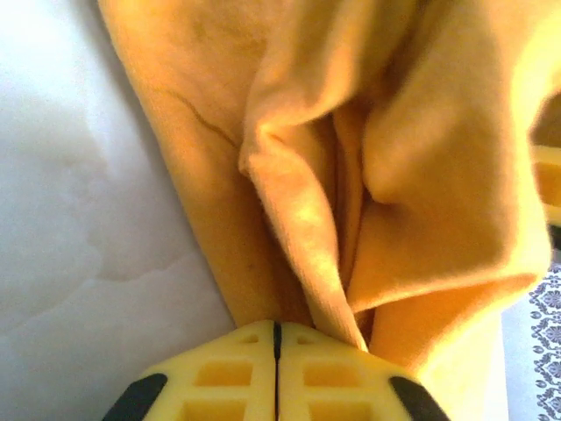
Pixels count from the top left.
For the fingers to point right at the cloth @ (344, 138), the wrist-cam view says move up.
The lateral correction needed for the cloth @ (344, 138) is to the right.
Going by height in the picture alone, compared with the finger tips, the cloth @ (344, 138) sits higher.
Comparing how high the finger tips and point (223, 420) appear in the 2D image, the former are higher.
